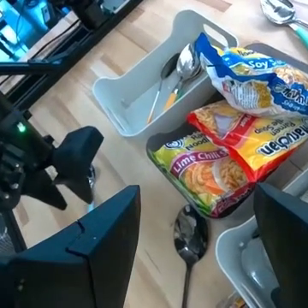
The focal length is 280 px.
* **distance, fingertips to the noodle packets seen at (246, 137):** 8 in
